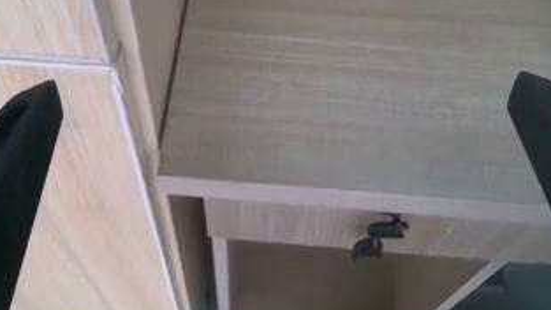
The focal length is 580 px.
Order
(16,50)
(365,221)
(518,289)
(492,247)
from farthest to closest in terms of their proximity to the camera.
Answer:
1. (518,289)
2. (492,247)
3. (365,221)
4. (16,50)

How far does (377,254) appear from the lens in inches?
18.42

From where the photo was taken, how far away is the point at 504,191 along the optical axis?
41.0cm

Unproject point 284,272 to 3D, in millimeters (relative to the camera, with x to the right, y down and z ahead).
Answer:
(11, 194, 981)

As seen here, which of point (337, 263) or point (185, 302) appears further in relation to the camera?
point (337, 263)

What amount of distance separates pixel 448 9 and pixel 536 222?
0.19 m

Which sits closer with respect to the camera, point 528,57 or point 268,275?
point 528,57

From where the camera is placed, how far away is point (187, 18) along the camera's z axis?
461 millimetres

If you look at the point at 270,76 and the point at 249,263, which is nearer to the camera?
the point at 270,76

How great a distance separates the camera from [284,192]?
0.40 metres

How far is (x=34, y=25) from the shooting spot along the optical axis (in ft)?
0.88

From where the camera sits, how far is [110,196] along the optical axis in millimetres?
432

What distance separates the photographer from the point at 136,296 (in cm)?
67.1

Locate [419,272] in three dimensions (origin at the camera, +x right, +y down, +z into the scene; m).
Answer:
(0.198, 0.162, 0.834)

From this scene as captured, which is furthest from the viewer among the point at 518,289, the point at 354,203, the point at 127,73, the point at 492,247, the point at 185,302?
the point at 518,289

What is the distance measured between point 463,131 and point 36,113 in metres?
0.37

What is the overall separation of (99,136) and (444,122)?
9.70 inches

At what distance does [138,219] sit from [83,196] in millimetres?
52

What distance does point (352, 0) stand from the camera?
487 millimetres

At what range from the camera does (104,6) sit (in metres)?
0.27

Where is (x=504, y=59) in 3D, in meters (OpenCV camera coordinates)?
(0.180, -0.076, 0.470)

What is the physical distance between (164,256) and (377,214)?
215 millimetres

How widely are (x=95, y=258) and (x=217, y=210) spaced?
0.16m
